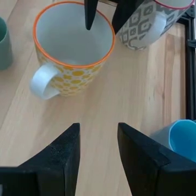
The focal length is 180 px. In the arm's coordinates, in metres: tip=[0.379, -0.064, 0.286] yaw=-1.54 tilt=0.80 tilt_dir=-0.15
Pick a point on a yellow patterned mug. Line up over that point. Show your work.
Yellow patterned mug: pixel (70, 51)
Going straight down, the gripper lands at: (64, 163)
Gap right in the image ≈ -0.015 m (as if seen from straight overhead; perspective puts the point's pixel right of the landing spot)
Gap up in the image ≈ 0.129 m
Image right, in the arm's axes = (cos(yaw), sin(yaw)) = (cos(-1.54), sin(-1.54)) = (0.031, -1.000)
Image up, in the arm's axes = (-sin(yaw), cos(yaw)) = (1.000, 0.031)
Move = gap right × image right + gap up × image up = -0.015 × (0.031, -1.000) + 0.129 × (1.000, 0.031) = (0.129, 0.019) m
New position = tip + move = (0.379, -0.064) + (0.129, 0.019) = (0.508, -0.045) m
Distance to move = √(0.129² + 0.019²) = 0.130 m
Already lined up (within 0.02 m)? 0.130 ≥ 0.02, so no
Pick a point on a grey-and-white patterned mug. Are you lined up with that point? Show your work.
Grey-and-white patterned mug: pixel (143, 24)
Going straight down, the gripper lands at: (64, 163)
Gap right in the image ≈ 0.091 m
Gap up in the image ≈ 0.183 m
Image right, in the arm's axes = (cos(yaw), sin(yaw)) = (cos(-1.54), sin(-1.54)) = (0.031, -1.000)
Image up, in the arm's axes = (-sin(yaw), cos(yaw)) = (1.000, 0.031)
Move = gap right × image right + gap up × image up = 0.091 × (0.031, -1.000) + 0.183 × (1.000, 0.031) = (0.186, -0.085) m
New position = tip + move = (0.379, -0.064) + (0.186, -0.085) = (0.565, -0.149) m
Distance to move = √(0.186² + (-0.085)²) = 0.205 m
Lined up (within 0.02 m)? 0.205 ≥ 0.02, so no
